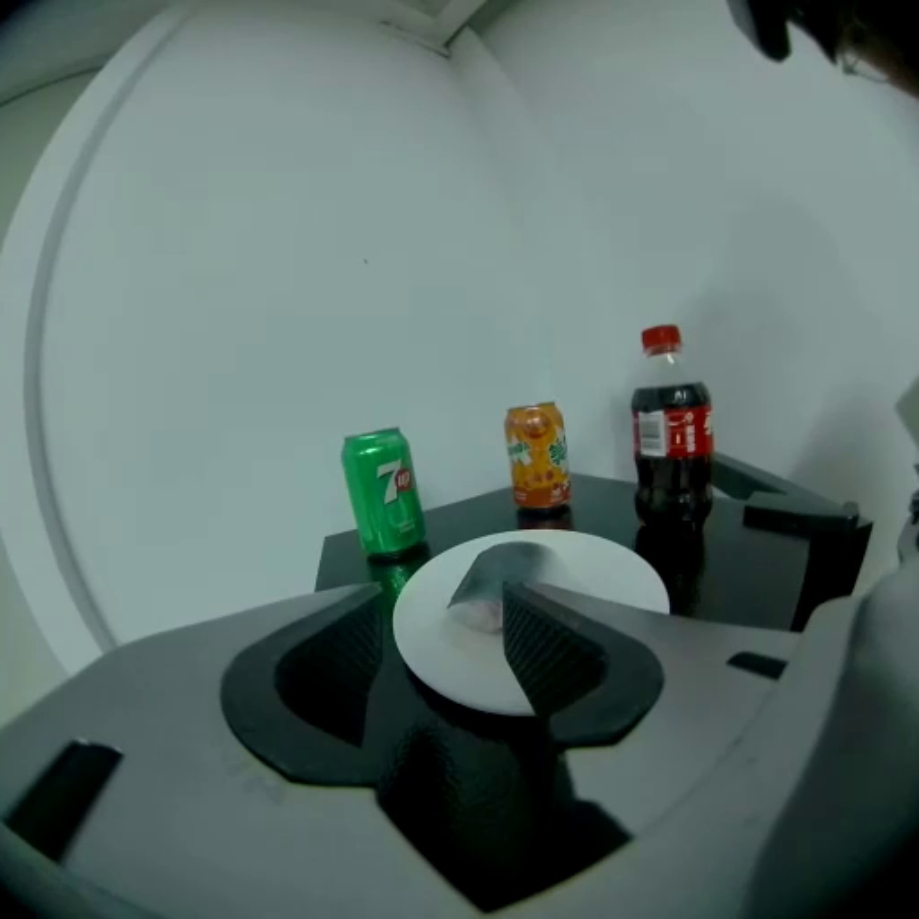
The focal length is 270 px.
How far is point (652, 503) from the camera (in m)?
0.174
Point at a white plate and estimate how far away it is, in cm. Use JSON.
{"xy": [460, 661], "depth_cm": 11.1}
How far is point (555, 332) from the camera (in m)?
0.569
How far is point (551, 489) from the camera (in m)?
0.271
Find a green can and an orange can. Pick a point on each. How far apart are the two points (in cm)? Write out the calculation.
Green can: pixel (376, 460), depth: about 22.8 cm
Orange can: pixel (535, 429), depth: about 26.6 cm
Gap across the image: about 15.4 cm
Depth gap = 26.6 - 22.8 = 3.8 cm
Distance = sqrt(gap across the image^2 + depth gap^2) = sqrt(15.4^2 + 3.8^2) = 15.9 cm
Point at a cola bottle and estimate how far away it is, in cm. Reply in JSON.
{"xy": [672, 406], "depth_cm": 14.9}
